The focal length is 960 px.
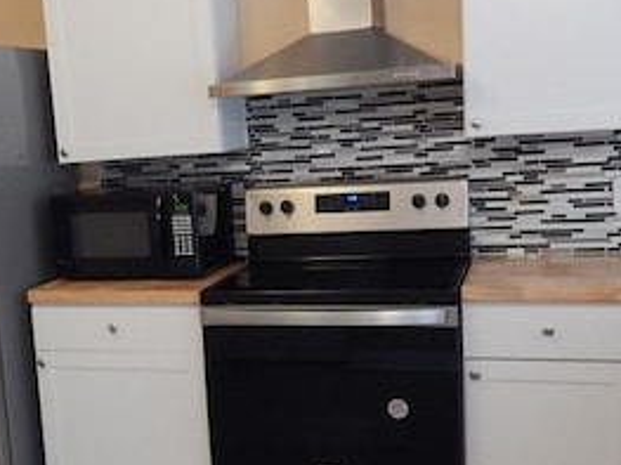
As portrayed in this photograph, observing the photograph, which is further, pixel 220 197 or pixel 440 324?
pixel 220 197

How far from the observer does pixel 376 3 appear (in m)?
3.09

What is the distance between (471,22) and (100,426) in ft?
5.32

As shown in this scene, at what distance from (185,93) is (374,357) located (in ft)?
3.35

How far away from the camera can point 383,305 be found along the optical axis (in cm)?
261

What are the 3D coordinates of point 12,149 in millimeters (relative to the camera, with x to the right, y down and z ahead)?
(-939, -265, 2969)

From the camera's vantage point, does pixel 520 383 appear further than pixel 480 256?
No

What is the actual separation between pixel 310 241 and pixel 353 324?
1.98 ft

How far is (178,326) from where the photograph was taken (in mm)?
2846

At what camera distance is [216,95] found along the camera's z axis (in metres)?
2.90

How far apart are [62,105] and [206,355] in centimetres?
98

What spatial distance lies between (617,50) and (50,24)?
65.5 inches

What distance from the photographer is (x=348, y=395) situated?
267 centimetres

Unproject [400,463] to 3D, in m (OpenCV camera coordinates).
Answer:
(0.24, 0.63, 2.67)

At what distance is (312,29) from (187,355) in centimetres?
108

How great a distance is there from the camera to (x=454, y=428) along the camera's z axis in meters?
2.63

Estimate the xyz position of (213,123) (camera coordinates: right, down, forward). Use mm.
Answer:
(-305, -338, 3016)

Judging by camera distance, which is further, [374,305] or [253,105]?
[253,105]

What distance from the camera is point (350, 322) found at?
2.64 m

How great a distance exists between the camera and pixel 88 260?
3077mm

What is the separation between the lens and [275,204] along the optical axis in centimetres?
319
